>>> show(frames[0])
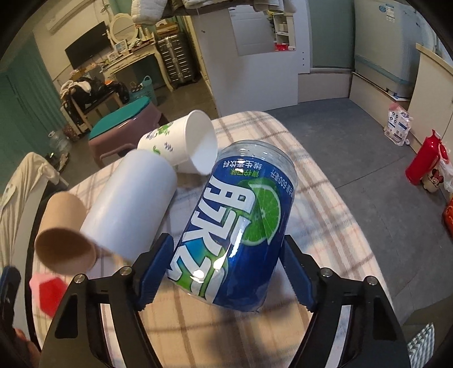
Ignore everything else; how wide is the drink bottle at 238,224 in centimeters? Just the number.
5.6
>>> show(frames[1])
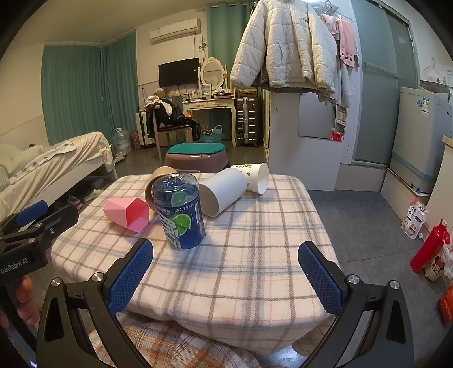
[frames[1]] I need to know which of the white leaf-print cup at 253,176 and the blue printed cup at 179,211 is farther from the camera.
white leaf-print cup
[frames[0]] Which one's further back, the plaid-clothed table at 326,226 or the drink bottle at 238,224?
plaid-clothed table
